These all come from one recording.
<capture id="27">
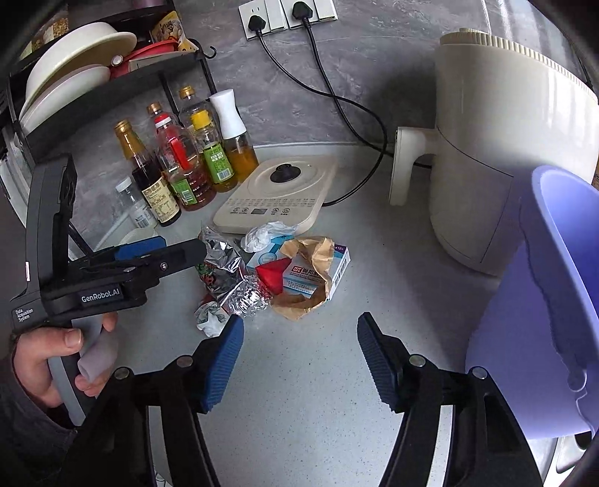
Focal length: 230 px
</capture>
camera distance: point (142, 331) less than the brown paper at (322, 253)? no
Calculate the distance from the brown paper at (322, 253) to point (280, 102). 358 millimeters
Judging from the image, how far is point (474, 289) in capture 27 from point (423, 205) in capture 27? 158 millimeters
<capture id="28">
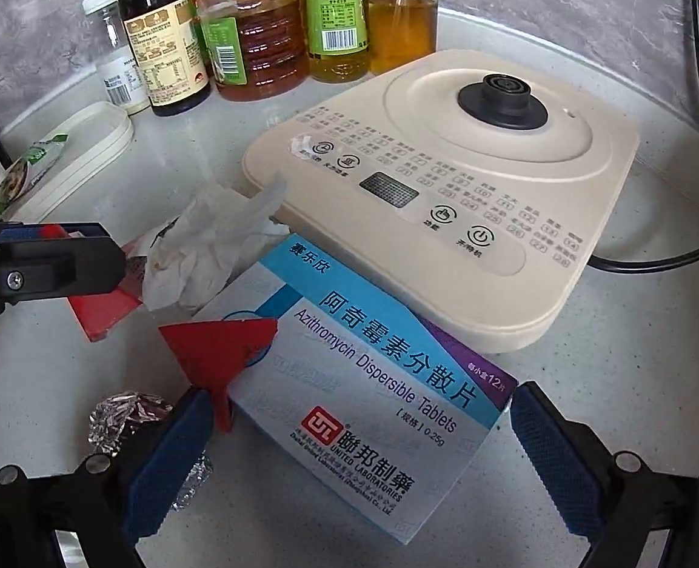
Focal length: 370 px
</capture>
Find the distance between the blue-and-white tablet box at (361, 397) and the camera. 109 millimeters
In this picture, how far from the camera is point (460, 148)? 171 millimeters
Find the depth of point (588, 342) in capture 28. 136 millimeters
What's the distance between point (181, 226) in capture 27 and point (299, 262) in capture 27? 299 millimeters
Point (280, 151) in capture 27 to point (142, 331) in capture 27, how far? 433 millimeters
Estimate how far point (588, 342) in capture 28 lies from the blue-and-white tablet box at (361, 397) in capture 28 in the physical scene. 103 millimeters
